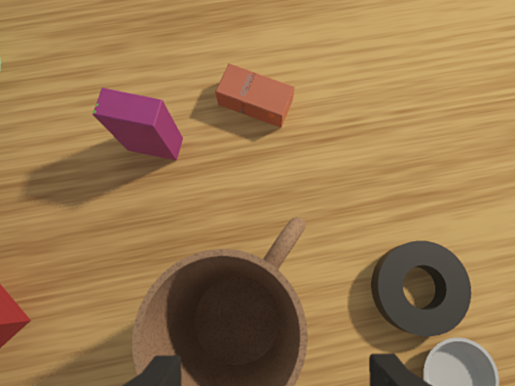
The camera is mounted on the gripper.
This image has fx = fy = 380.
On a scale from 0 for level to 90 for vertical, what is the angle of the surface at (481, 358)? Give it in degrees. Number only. 64
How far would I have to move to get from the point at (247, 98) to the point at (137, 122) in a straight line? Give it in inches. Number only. 3.6
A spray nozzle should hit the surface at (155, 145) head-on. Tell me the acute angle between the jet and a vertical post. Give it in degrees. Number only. 90
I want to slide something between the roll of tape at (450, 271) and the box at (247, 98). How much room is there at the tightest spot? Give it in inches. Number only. 5.2
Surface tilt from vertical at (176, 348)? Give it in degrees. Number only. 3
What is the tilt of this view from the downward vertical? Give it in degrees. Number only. 15
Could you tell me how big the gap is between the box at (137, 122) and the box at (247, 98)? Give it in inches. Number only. 1.6
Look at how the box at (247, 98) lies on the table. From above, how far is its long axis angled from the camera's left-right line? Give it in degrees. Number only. 22
